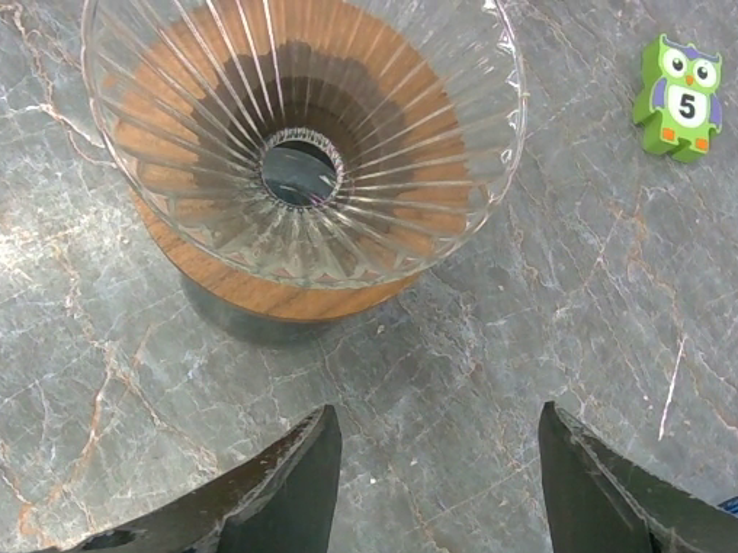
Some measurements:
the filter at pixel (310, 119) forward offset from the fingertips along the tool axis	9.9 centimeters
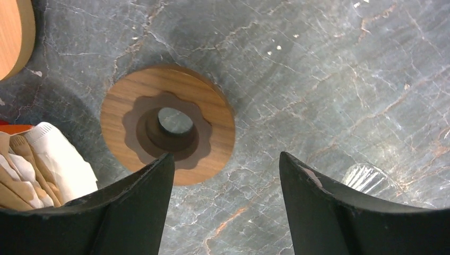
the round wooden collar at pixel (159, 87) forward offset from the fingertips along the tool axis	3.7 centimeters
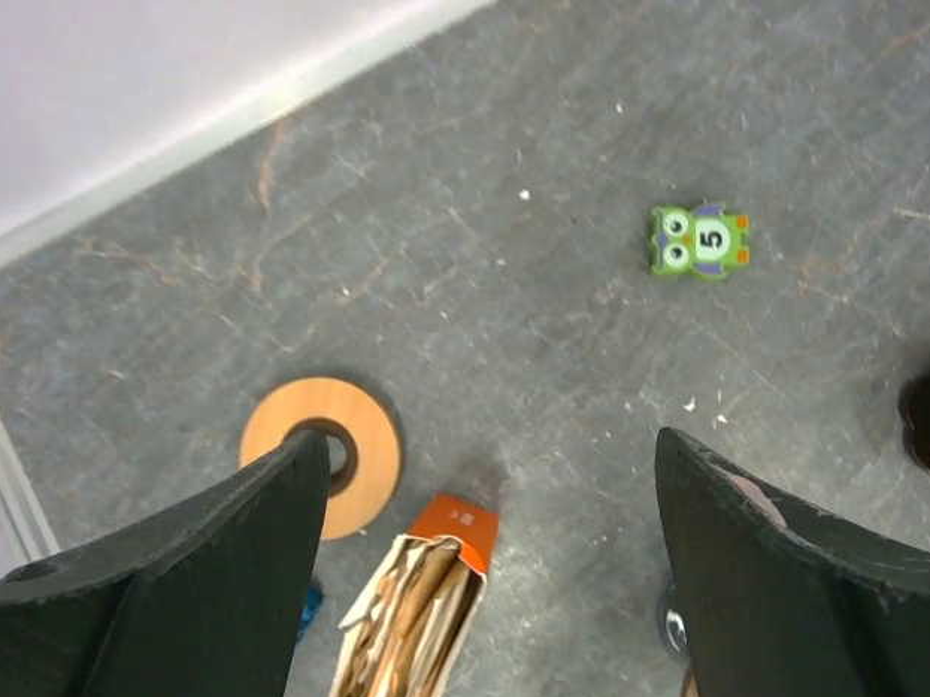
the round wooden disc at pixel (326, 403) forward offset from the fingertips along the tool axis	19.9 centimeters
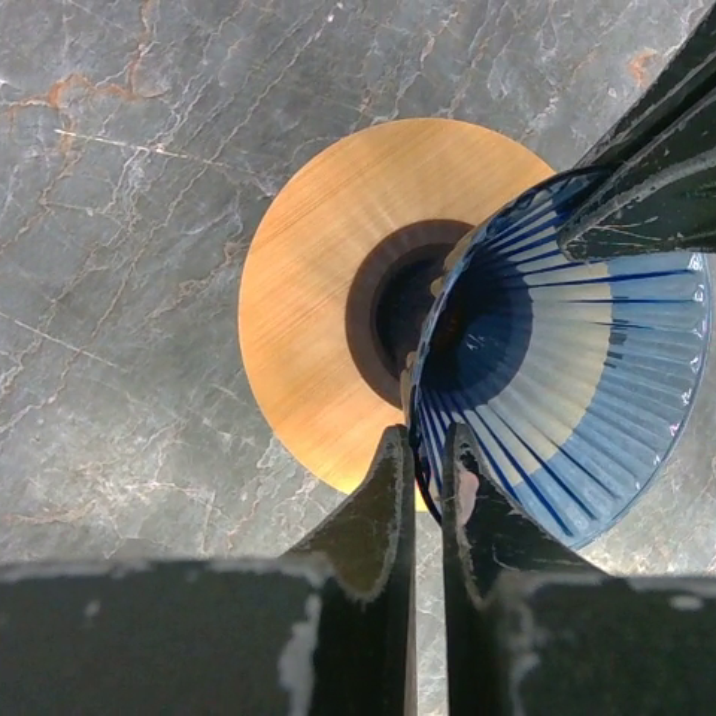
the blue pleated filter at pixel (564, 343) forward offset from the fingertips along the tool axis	4.7 centimeters
